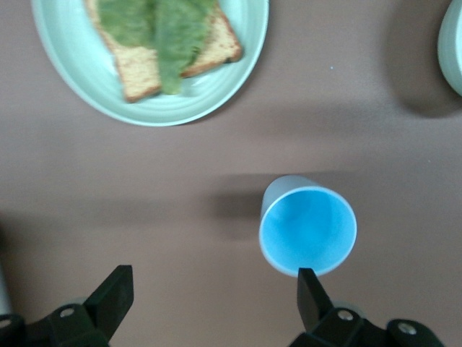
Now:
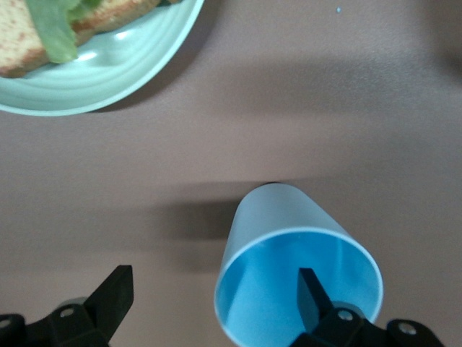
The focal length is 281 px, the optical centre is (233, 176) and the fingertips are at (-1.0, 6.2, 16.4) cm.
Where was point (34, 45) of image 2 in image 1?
[152, 84]
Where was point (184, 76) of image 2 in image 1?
[235, 104]
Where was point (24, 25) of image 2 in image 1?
[149, 74]
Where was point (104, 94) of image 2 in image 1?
[185, 114]
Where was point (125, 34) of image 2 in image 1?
[201, 78]
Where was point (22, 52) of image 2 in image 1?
[145, 88]
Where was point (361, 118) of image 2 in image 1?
[346, 136]
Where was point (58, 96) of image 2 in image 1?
[156, 114]
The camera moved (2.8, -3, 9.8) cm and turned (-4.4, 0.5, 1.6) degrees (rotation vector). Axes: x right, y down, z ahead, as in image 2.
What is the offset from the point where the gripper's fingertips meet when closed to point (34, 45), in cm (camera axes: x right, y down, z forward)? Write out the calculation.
Match in image 1: (152, 84)
Lens distortion: small
Without the rotation = (152, 84) rotated by (4.4, -0.5, -1.6) degrees = (144, 62)
Shift in x = 144 − 34 = 110 px
Pixels from centre = 144 − 233 = -89 px
Depth = (focal length × move right − pixels from centre × move ahead) ÷ shift = (281 × 2.8 − (-89) × 9.8) ÷ 110 = (786.8 − (-872.2)) ÷ 110 = 1659 ÷ 110 = 15.1 cm
Right of the camera = (x − centre x) × depth ÷ focal length = (34 − 233) × 15.1 ÷ 281 = -10.7 cm
Down from the camera = (y − centre y) × depth ÷ focal length = (45 − 176) × 15.1 ÷ 281 = -7.0 cm
Offset = (right, down, depth) − fingertips = (-10.7, -7.0, 15.1) − (-1.0, 6.2, 16.4) = (-9.7, -13.2, -1.3) cm
Between the fingers? no
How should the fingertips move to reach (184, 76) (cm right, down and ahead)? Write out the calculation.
Match in image 1: (235, 104)
Lens distortion: small
Without the rotation = (235, 104) rotated by (4.4, -0.5, -1.6) degrees = (230, 81)
Shift in x = 230 − 184 = 46 px
Pixels from centre = 230 − 233 = -3 px
Depth = (focal length × move right − pixels from centre × move ahead) ÷ shift = (281 × 2.8 − (-3) × 9.8) ÷ 46 = (786.8 − (-29.4)) ÷ 46 = 816.2 ÷ 46 = 17.7 cm
Right of the camera = (x − centre x) × depth ÷ focal length = (184 − 233) × 17.7 ÷ 281 = -3.1 cm
Down from the camera = (y − centre y) × depth ÷ focal length = (76 − 176) × 17.7 ÷ 281 = -6.3 cm
Offset = (right, down, depth) − fingertips = (-3.1, -6.3, 17.7) − (-1.0, 6.2, 16.4) = (-2.1, -12.5, 1.3) cm
Between the fingers? no
